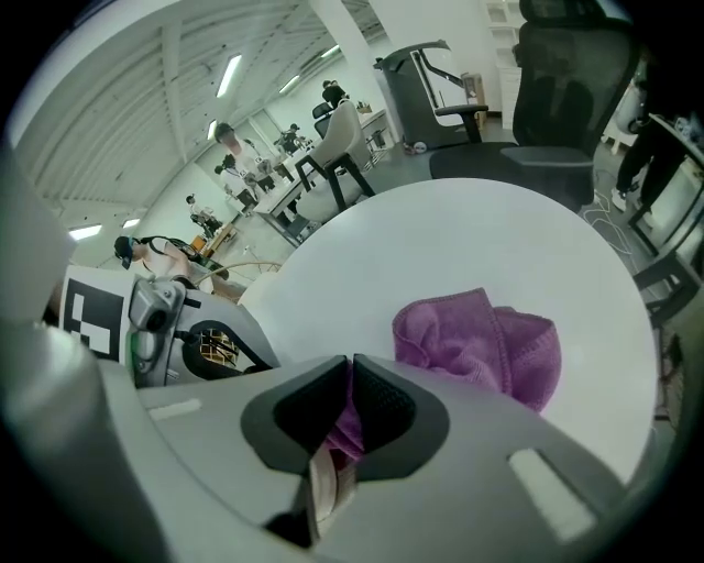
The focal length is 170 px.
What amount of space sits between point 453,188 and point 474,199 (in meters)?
0.036

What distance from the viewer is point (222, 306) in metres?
0.128

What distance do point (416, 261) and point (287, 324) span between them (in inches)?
7.46

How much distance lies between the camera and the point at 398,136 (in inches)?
70.59

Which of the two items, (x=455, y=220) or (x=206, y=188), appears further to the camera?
(x=206, y=188)

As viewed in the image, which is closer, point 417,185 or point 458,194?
point 458,194

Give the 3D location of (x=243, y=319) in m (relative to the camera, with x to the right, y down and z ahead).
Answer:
(-0.102, 0.041, 0.138)

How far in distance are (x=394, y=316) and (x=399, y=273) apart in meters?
0.048

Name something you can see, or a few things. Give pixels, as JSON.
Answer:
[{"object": "cloth", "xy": [484, 346]}]

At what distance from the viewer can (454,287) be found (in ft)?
0.461

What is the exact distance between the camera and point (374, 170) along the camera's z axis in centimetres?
175.3

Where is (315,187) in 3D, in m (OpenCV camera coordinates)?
(-0.246, -0.583, 1.016)

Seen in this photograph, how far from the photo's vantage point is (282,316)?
0.236m

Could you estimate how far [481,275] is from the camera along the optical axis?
131mm

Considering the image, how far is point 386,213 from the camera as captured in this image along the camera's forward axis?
0.228 m

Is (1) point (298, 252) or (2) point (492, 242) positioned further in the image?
(1) point (298, 252)

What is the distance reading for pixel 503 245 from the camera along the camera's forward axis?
0.423 feet

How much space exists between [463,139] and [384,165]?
0.899m
